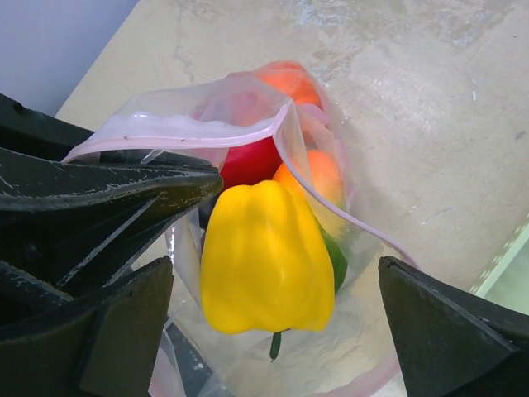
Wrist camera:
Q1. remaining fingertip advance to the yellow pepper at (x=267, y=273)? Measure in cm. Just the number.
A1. 1.5

